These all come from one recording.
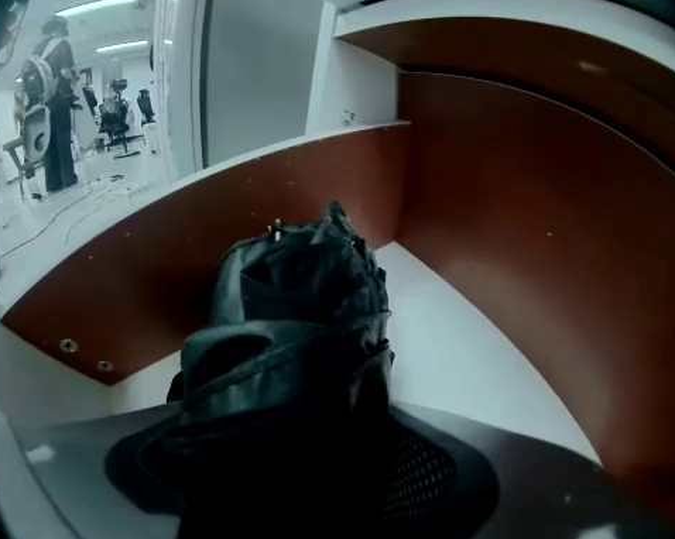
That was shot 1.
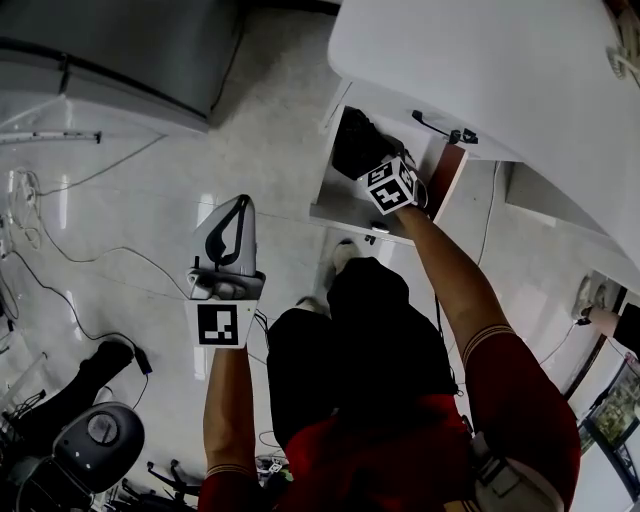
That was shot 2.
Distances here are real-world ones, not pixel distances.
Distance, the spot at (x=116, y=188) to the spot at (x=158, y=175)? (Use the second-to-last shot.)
1.1 ft
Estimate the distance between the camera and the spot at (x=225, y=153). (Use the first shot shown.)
1.2 ft
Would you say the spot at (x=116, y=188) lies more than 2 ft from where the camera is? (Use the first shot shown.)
yes
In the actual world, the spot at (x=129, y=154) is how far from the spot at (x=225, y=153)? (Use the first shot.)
10.9 ft
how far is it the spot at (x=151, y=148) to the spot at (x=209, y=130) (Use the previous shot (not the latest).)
9.8 ft
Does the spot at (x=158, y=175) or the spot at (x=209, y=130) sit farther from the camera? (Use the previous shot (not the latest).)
the spot at (x=158, y=175)
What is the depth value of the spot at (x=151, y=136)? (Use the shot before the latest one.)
6.2 ft
